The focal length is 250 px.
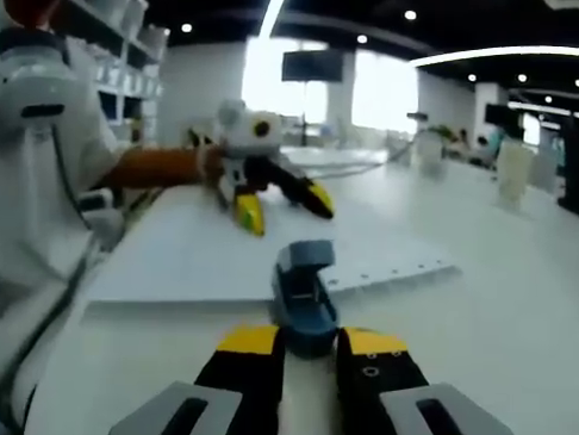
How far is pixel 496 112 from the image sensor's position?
9.521 feet

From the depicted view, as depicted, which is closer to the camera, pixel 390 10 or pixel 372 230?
pixel 372 230

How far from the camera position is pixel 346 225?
27.6cm

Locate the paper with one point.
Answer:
[209,258]

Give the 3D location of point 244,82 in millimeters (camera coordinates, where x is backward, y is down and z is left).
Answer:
(-4191, -2489, 864)

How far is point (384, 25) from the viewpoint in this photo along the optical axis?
345.1 cm

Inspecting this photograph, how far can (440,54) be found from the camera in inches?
145.00

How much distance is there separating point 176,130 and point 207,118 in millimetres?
626

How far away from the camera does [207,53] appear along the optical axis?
386.4 cm

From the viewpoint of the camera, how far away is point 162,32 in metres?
2.675

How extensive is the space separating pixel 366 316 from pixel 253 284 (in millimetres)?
79

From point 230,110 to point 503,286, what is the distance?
0.359m

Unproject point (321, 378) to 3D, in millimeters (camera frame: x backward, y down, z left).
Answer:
(-102, 76, -14)

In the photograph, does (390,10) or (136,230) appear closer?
(136,230)

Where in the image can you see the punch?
(304, 297)

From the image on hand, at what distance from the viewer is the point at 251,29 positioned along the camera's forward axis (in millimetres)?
3828

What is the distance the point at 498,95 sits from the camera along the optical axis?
153.98 inches

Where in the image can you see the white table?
(530, 293)

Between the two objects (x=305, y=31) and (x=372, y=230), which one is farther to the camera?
(x=305, y=31)

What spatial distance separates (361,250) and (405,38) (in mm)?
5268
